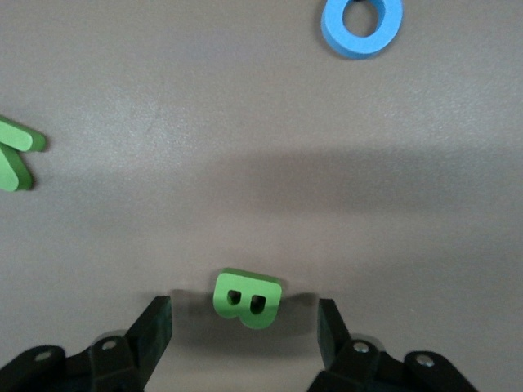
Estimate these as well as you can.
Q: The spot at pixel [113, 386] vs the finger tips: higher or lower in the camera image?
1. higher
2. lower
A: 2
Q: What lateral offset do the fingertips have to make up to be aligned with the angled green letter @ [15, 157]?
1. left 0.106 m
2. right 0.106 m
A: 1
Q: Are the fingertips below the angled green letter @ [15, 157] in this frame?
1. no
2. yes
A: 2
